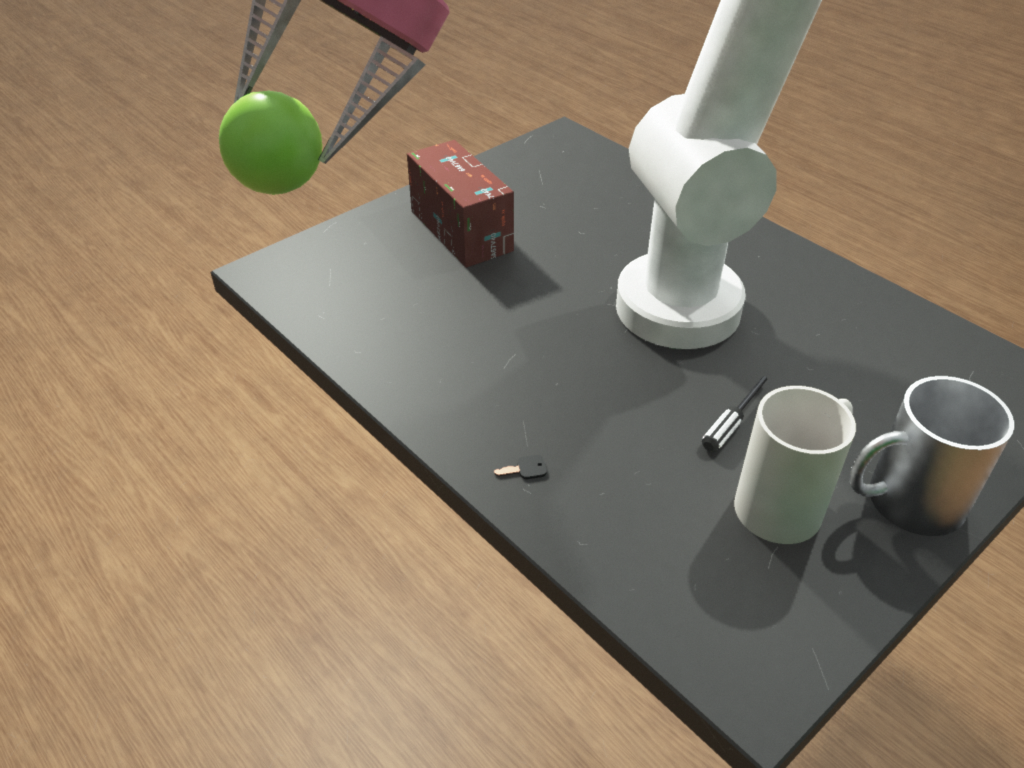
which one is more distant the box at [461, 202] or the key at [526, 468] the box
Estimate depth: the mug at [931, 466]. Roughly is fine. 28 in
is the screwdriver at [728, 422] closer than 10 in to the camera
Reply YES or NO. NO
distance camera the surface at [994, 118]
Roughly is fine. 126 in
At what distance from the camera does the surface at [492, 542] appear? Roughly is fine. 30 in
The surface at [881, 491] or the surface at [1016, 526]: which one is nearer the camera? the surface at [881, 491]
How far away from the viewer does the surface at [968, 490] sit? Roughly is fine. 28 in
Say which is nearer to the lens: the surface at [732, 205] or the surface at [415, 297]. the surface at [732, 205]
